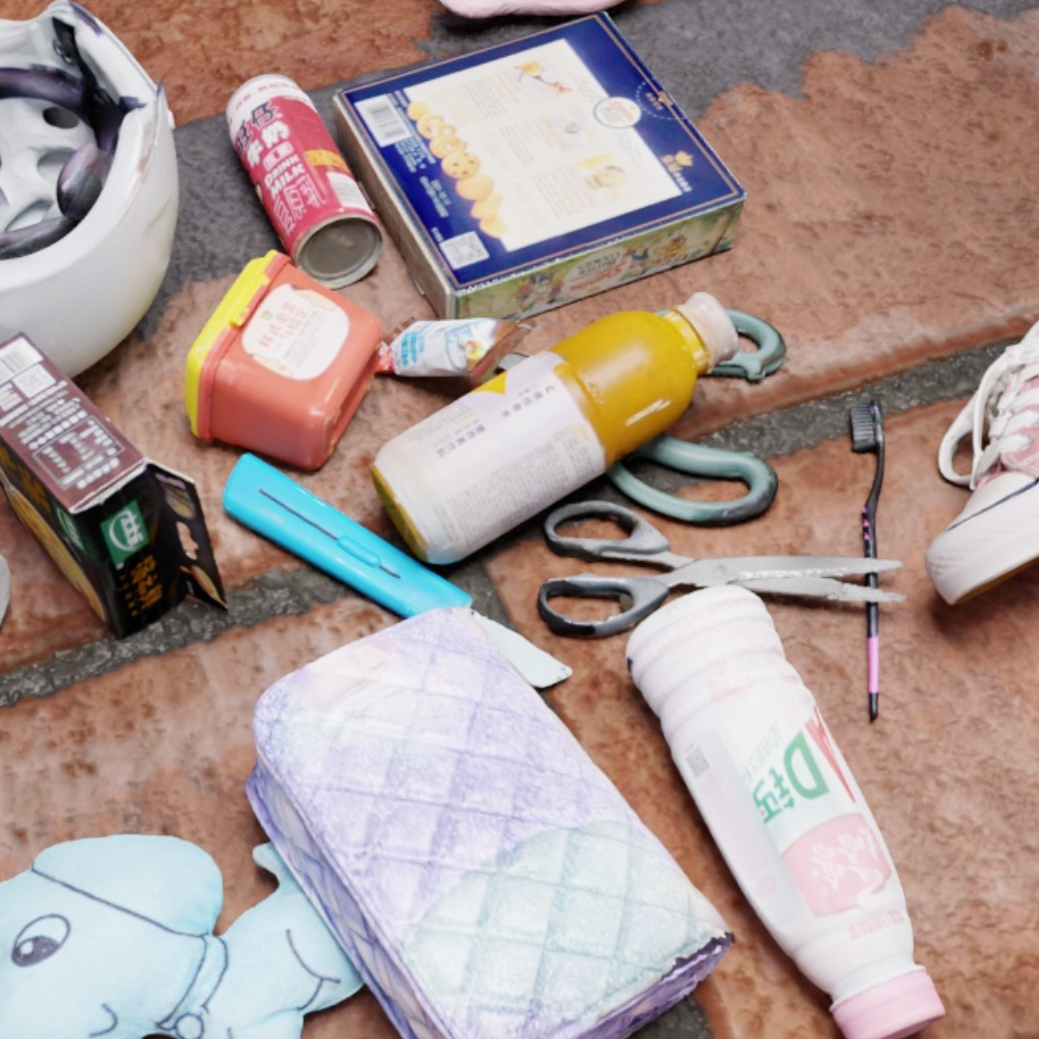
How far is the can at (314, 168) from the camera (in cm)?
84.4
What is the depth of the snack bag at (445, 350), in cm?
76.6
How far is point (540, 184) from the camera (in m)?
0.83
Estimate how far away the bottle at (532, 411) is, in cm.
71.6
